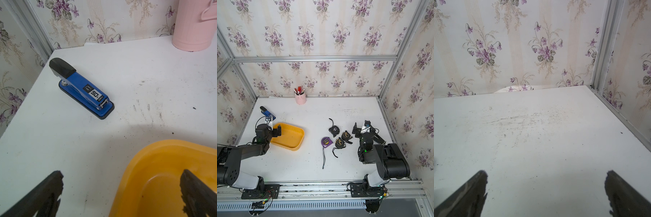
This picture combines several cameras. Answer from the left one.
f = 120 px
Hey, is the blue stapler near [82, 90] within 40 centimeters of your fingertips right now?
yes
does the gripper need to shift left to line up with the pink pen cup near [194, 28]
no
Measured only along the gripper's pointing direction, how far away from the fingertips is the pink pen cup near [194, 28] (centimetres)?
23 centimeters
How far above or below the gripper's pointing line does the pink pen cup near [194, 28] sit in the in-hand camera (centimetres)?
up: 11 centimeters
